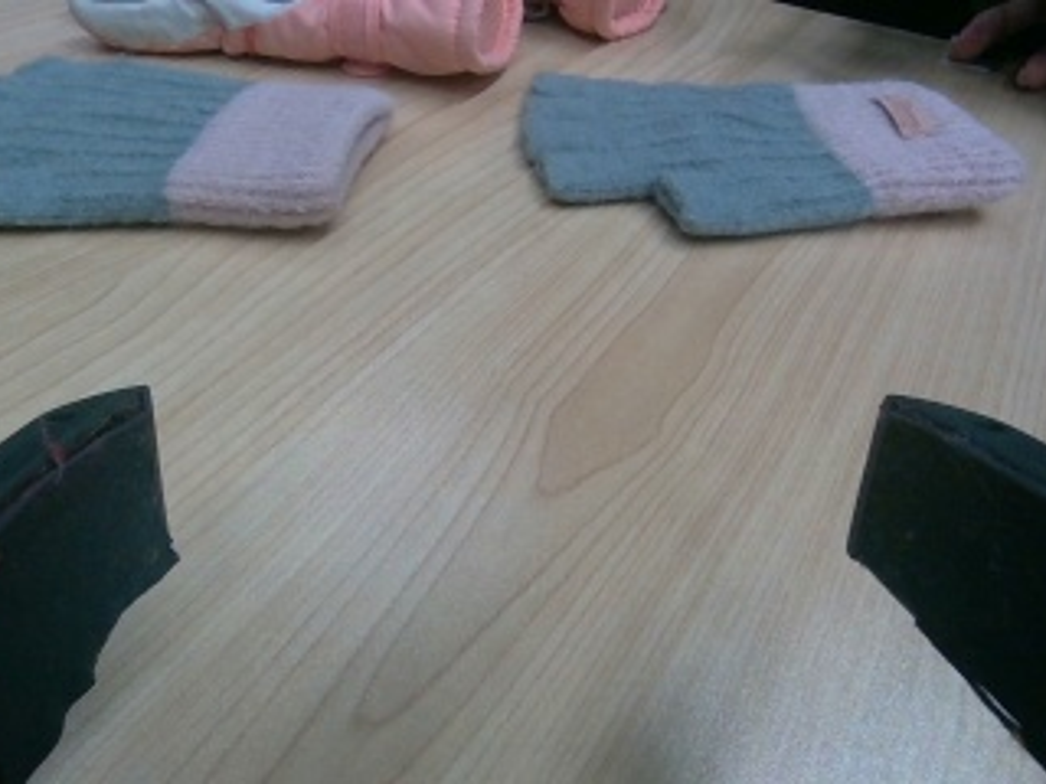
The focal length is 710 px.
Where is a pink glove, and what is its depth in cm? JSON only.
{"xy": [423, 37], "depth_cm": 27.2}
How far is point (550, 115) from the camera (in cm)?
26.1
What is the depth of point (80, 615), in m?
0.072
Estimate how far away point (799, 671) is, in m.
0.126
